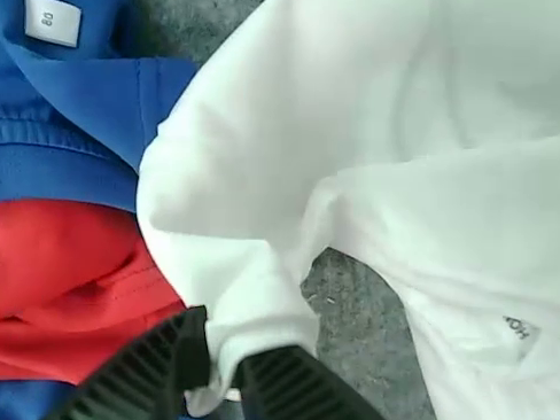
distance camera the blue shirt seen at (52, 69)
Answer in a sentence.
The picture puts the blue shirt seen at (52, 69) at a depth of 15.4 cm.

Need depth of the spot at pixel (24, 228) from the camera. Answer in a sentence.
The camera is separated from the spot at pixel (24, 228) by 16.6 cm.

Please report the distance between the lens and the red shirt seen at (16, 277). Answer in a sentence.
From the lens, the red shirt seen at (16, 277) is about 16.6 cm away.

